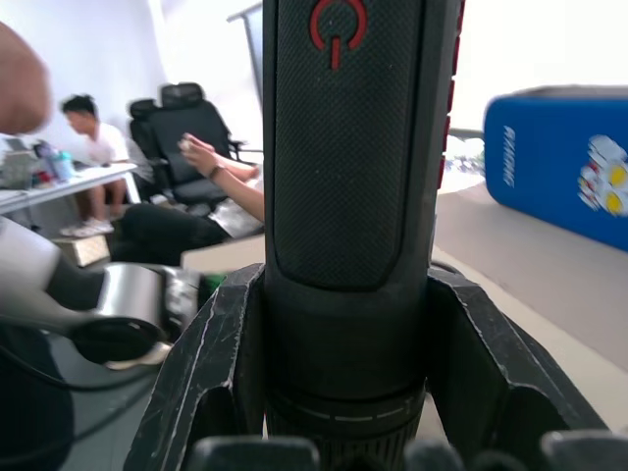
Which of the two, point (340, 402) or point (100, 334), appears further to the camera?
point (100, 334)

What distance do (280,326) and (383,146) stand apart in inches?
1.53

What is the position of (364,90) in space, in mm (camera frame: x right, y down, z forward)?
(7, -21, 58)

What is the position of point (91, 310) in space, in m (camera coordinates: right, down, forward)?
(-0.169, 0.059, 0.284)

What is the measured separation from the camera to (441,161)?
0.070m

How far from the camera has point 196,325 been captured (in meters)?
0.066

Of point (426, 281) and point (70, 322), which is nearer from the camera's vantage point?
point (426, 281)

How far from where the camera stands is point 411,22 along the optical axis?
5.7cm

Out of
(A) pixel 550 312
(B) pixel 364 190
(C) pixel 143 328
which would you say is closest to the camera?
(B) pixel 364 190

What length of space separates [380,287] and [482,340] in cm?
1.8

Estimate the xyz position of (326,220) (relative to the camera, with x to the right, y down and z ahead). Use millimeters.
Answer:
(2, -2, 63)

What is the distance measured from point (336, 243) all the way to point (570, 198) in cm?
61.8

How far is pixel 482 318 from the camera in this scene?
0.065 m

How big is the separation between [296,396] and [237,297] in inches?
0.99

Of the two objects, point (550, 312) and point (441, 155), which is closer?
point (441, 155)

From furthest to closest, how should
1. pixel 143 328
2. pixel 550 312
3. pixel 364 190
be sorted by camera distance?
pixel 550 312 → pixel 143 328 → pixel 364 190

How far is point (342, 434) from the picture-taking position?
7.7 centimetres

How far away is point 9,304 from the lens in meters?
0.277

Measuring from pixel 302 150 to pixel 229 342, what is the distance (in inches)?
1.30

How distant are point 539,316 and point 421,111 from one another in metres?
0.431

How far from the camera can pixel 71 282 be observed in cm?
29.6

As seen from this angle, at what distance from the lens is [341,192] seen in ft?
0.202

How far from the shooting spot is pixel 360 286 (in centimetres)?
6.6
